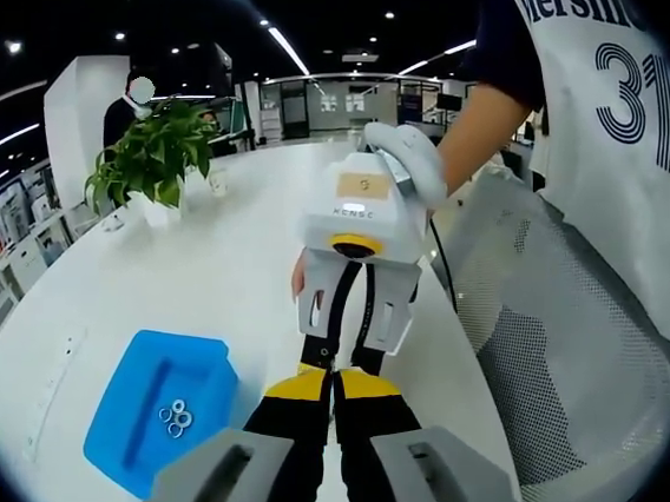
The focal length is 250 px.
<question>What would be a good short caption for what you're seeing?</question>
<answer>Handheld gripper beside a blue tray of metal rings</answer>
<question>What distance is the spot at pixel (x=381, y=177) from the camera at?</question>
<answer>Around 12.0 centimetres.</answer>
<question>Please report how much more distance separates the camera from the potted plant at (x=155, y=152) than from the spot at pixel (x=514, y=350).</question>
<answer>Depth difference is 19.2 centimetres.</answer>
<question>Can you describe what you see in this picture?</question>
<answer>A person in a white jersey is holding a white gripper device with black and yellow fingertips over a white table, which has a blue tray of metal rings and a leafy green plant on it, in a large office-like room.</answer>
